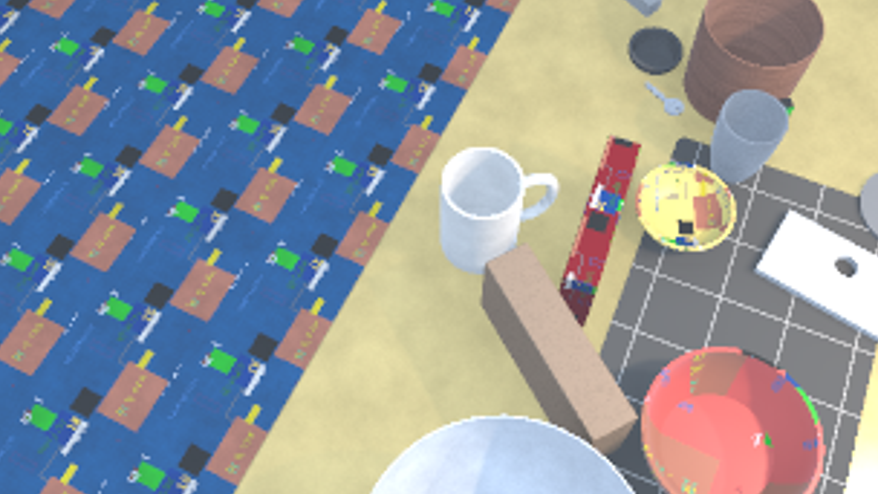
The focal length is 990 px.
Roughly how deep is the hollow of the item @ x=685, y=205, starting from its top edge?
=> 20 mm.
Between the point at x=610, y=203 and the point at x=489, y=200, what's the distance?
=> 124 mm.
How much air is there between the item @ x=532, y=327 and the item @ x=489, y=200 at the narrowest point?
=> 23 mm.
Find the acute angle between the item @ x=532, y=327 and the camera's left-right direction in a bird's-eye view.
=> 62 degrees.
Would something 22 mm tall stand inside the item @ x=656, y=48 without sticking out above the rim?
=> No.
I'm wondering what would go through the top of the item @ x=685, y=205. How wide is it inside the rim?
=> 83 mm.
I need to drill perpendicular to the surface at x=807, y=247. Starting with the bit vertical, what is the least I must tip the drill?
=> 0 degrees.
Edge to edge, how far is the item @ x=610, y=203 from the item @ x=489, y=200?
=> 27 mm.
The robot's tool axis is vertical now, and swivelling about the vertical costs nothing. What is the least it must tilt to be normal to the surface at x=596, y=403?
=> 0 degrees.
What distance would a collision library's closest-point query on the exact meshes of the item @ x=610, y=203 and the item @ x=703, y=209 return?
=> 9 mm.
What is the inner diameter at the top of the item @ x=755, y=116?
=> 54 mm.
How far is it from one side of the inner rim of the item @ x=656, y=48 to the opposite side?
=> 46 mm.
